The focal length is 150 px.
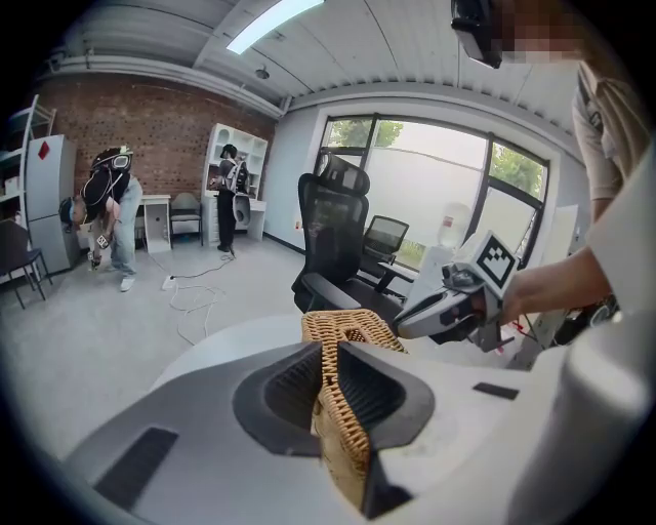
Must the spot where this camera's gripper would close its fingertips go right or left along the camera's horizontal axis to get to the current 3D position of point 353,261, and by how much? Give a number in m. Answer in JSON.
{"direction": "right", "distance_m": 0.146}

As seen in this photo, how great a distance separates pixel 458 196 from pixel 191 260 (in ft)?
11.760

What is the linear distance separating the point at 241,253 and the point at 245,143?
6.561ft

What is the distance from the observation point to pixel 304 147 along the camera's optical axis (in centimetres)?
232.5

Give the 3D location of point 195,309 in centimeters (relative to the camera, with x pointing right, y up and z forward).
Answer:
(-108.9, -38.5, 98.0)

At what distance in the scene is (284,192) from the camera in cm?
272.4

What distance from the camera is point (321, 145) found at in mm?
2434

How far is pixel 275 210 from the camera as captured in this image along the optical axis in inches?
115.27

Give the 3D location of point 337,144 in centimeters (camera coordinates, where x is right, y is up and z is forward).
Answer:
(13.8, 209.7, 234.5)

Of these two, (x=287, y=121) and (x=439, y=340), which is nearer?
(x=439, y=340)

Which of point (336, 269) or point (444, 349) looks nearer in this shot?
point (336, 269)

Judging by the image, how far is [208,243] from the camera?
81.56 inches

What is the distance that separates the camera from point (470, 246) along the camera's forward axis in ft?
0.598

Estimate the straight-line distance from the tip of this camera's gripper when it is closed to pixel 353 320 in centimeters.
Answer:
12.8

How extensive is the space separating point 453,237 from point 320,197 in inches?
56.73

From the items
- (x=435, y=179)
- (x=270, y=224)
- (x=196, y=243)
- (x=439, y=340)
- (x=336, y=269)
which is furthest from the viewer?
(x=270, y=224)

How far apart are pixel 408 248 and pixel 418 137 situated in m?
1.673

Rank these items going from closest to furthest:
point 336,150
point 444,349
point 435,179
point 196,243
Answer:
point 444,349 < point 435,179 < point 196,243 < point 336,150

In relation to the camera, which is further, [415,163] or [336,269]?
[415,163]

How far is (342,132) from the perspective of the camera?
7.376 ft

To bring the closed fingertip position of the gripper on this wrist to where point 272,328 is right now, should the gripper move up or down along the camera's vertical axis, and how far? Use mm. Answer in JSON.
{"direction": "down", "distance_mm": 82}

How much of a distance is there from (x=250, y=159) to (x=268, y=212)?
111.4 centimetres

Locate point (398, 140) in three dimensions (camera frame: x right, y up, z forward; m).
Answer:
(1.026, 1.819, 1.850)

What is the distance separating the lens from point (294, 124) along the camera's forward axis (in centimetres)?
233.1

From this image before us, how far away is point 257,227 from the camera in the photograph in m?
2.848

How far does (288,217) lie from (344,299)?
2.631 meters

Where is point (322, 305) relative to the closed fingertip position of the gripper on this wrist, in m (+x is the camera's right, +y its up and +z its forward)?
(-0.036, -0.107, 0.444)
